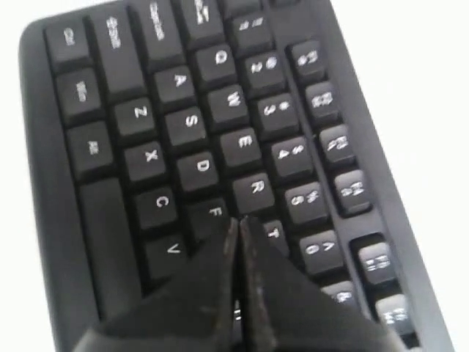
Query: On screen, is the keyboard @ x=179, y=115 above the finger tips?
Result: yes
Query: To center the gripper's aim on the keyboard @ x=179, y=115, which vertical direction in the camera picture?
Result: up
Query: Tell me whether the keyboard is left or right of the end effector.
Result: left
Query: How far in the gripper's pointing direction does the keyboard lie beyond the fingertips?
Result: 4.4 centimeters
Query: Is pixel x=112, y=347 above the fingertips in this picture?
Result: no
